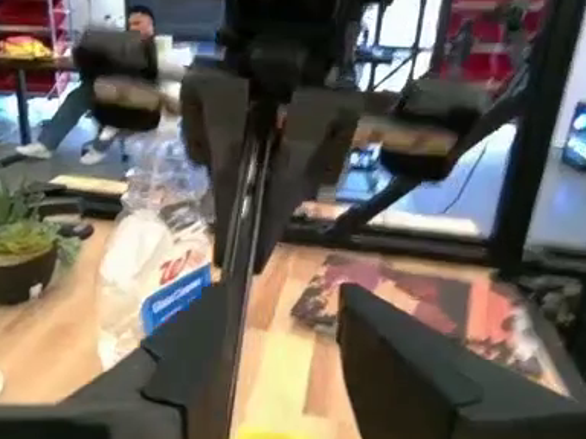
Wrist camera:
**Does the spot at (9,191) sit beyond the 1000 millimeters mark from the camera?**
no

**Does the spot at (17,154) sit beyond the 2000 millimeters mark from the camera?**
yes

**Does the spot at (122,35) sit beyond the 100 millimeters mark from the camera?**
yes

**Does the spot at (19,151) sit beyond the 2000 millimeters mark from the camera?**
yes

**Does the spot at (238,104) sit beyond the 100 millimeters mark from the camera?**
yes

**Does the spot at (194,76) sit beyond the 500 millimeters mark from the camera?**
no

